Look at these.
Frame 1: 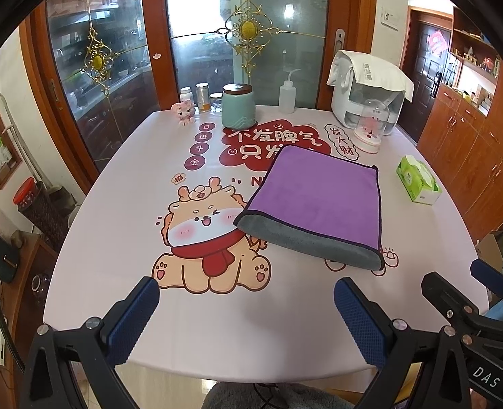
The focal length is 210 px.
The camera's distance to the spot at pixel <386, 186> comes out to 49.7 cm.
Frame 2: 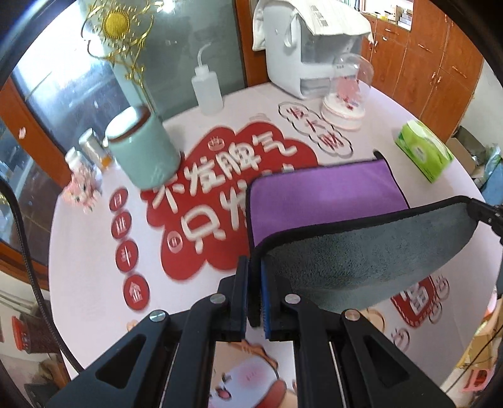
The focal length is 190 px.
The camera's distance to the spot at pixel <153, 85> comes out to 39.8 cm.
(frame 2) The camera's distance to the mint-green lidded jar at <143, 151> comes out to 26.5 cm.
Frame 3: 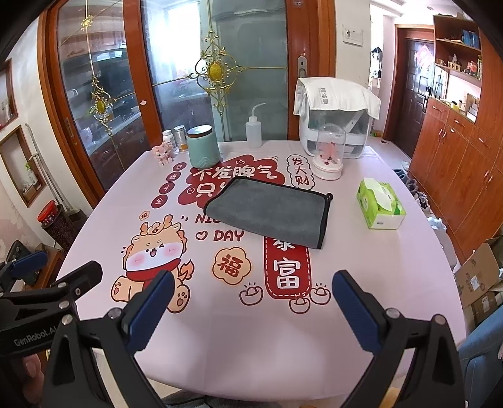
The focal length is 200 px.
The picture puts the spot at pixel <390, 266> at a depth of 35.0 cm.
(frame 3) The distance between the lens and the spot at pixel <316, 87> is 54.2 cm.
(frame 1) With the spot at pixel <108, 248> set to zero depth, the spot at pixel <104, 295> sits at -6.8 cm.
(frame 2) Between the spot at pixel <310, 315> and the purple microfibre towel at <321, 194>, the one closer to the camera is the spot at pixel <310, 315>.
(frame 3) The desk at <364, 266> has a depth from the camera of 36.3 cm.
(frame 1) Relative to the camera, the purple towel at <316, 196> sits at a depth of 45.3 cm.
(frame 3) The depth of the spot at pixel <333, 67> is 59.8 cm.
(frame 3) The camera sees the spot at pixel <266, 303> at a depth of 33.0 cm.
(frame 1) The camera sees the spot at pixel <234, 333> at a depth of 27.1 cm.
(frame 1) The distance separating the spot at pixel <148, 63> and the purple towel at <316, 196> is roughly 88.2 cm.
